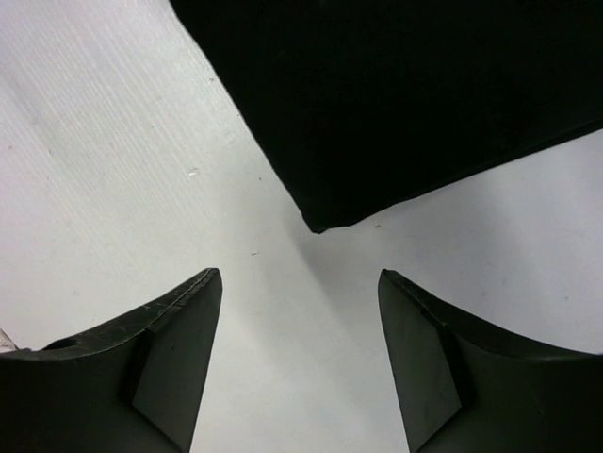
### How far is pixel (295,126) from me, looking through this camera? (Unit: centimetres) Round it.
Roughly 17 cm.

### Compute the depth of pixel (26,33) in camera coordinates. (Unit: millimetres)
It's 181 mm away.

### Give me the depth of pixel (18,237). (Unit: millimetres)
I'd say 235 mm.

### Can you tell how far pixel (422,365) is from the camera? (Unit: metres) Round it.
I'd say 0.10 m.

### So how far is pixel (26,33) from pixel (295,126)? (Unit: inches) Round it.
Looks like 6 in.

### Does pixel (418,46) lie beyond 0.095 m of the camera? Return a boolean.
true

